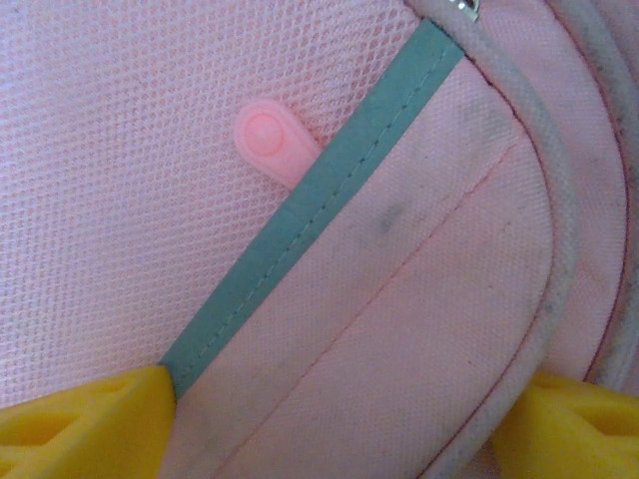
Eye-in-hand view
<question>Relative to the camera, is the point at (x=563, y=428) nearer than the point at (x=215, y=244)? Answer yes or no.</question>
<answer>yes</answer>
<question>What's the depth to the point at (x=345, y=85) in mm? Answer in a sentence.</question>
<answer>I'd estimate 79 mm.</answer>
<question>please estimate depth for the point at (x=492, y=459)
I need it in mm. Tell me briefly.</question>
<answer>Looks like 90 mm.</answer>
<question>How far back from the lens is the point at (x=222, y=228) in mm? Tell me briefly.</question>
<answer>87 mm.</answer>
